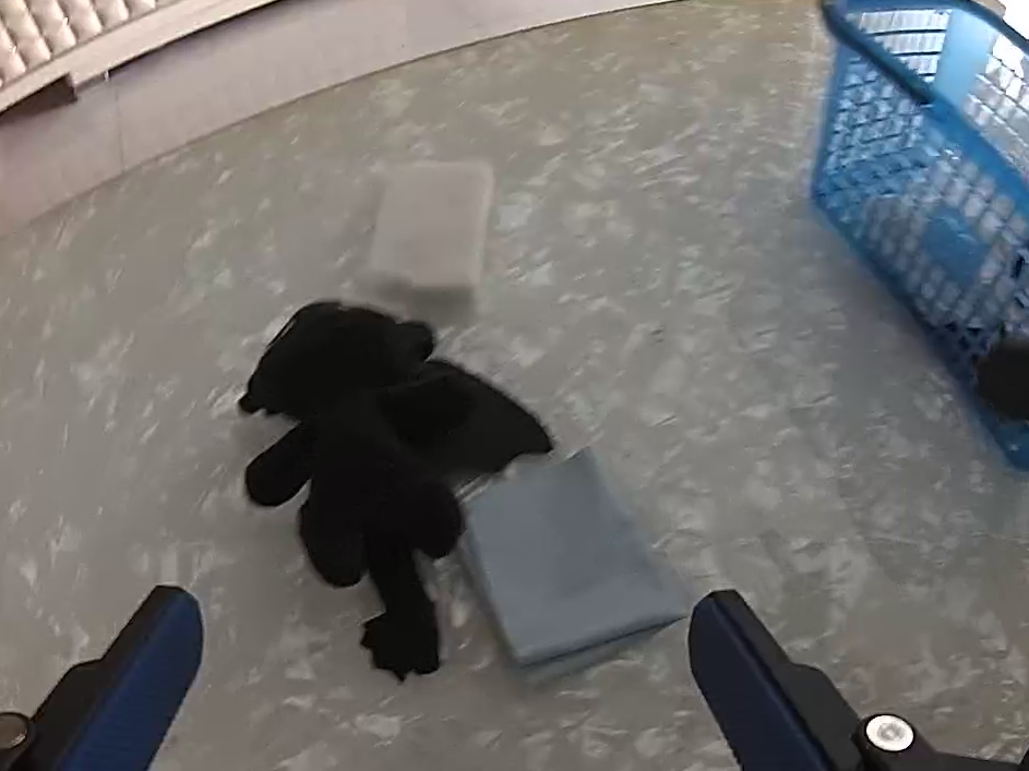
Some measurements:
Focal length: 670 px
Which horizontal direction in the frame leads the basket at x=962, y=202 to the blue cloth at x=565, y=561?
Left.
How must the black plush at x=377, y=440 translate in the camera frame (left/right, up/down, forward/back) to arrive where the blue cloth at x=565, y=561 is?
7.2 centimetres to the right, 4.8 centimetres down and 0.6 centimetres forward.
To reach the basket at x=962, y=202, which vertical direction in the picture must the blue cloth at x=565, y=561 travel?
Up.
Is the blue cloth at x=565, y=561 too wide for the fingers, given they open to 3.3 centimetres?
Yes.
